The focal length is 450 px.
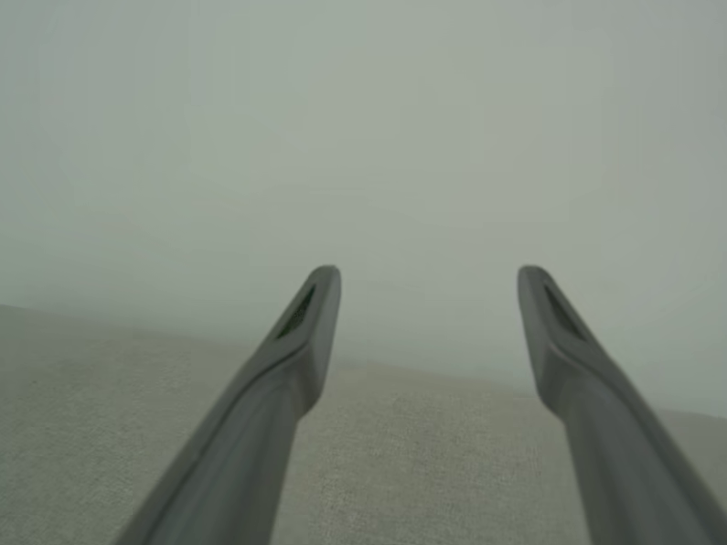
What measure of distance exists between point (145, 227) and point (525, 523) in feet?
2.043

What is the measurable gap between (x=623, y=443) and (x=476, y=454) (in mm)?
305

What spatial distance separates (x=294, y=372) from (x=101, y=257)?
756 millimetres

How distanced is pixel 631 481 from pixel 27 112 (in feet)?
2.803

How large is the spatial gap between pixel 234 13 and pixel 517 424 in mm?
553

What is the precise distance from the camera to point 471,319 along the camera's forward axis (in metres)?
0.587

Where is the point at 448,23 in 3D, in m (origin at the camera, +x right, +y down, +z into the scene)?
(0.093, -0.278, 0.475)

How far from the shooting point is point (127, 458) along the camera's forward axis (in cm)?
34.0

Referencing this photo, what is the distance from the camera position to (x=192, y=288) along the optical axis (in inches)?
27.33

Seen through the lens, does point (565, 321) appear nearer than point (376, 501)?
Yes

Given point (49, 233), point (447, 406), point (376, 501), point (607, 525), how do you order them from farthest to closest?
point (49, 233) > point (447, 406) > point (376, 501) > point (607, 525)

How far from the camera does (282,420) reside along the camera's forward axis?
7.6 centimetres

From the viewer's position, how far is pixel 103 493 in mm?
311

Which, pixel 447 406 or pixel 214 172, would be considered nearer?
pixel 447 406

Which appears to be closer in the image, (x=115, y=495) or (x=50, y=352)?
(x=115, y=495)

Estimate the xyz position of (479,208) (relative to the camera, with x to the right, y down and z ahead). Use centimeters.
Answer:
(14.2, -8.1, 53.5)

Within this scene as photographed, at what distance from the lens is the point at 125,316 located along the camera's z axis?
0.753 metres

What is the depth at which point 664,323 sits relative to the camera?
0.522 meters

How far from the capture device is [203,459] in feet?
0.216

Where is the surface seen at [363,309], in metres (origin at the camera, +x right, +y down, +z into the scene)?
(0.001, 0.049, 0.623)

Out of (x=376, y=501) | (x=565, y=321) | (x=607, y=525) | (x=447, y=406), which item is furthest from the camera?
(x=447, y=406)

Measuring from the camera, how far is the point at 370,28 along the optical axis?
0.500 metres

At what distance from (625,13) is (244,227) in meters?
0.527
